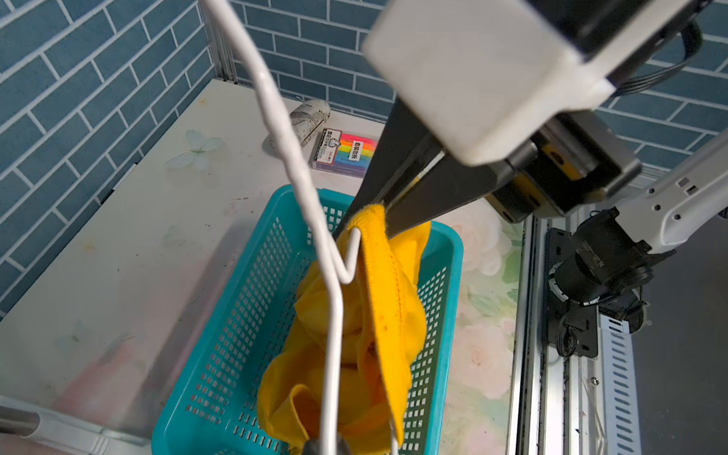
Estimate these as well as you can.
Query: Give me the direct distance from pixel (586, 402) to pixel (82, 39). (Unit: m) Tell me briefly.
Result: The Euclidean distance from pixel (586, 402) to pixel (82, 39) measures 0.850 m.
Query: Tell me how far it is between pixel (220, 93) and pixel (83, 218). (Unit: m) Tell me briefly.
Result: The distance separating pixel (220, 93) and pixel (83, 218) is roughly 0.363 m.
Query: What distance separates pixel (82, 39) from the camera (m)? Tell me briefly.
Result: The camera sees pixel (82, 39) at a depth of 0.463 m.
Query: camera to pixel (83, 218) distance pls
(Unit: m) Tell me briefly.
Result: Pixel (83, 218) is at a depth of 0.513 m.
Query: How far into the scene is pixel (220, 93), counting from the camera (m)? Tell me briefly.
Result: Pixel (220, 93) sits 0.716 m from the camera.
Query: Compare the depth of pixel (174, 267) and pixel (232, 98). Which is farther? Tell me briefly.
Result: Depth comparison of pixel (174, 267) and pixel (232, 98): the farther is pixel (232, 98).
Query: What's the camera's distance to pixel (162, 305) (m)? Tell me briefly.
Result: In this image, the depth of pixel (162, 305) is roughly 0.440 m.
